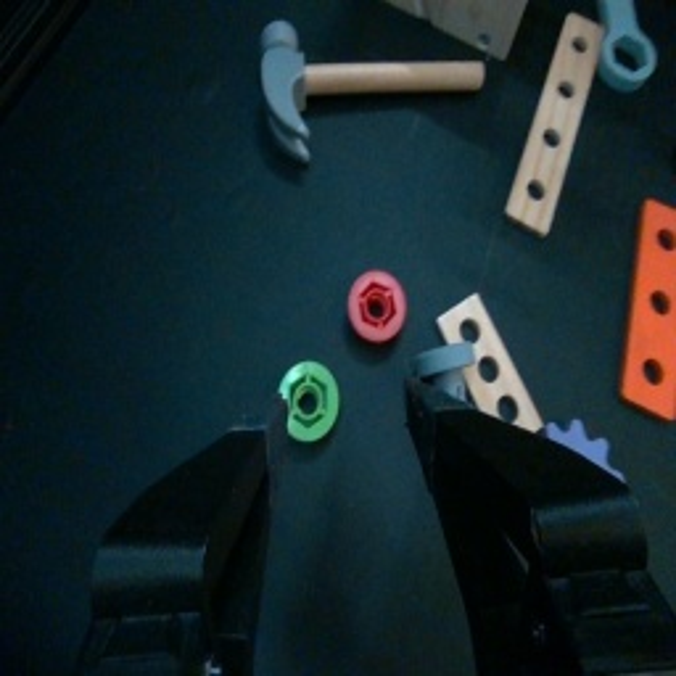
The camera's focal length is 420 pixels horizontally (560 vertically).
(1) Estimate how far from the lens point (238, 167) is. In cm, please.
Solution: 24.4 centimeters.
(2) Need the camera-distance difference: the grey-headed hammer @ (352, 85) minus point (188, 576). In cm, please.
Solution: 17.8 centimeters.
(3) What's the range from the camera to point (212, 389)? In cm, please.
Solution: 21.6 centimeters.
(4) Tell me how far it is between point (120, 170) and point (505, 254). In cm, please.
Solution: 22.8 centimeters.
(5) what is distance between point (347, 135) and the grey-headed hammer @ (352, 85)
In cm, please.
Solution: 2.3 centimeters.
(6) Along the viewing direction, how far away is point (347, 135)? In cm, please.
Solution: 24.8 centimeters.
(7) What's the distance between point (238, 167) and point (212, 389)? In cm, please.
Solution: 10.0 centimeters.
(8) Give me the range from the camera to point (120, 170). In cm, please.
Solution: 24.4 centimeters.
